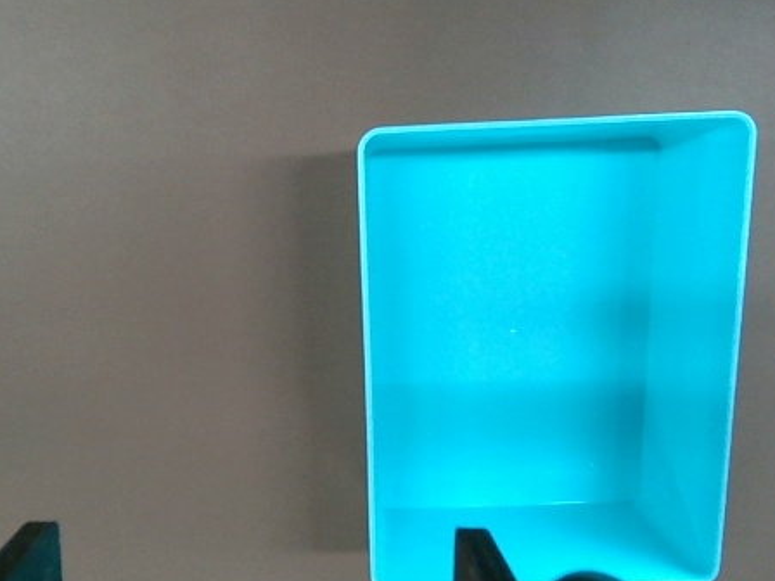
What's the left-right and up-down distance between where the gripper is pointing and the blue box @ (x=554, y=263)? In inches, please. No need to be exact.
8 in to the right and 2 in up
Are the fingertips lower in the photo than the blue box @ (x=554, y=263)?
yes
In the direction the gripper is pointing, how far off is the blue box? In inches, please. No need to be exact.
14 in
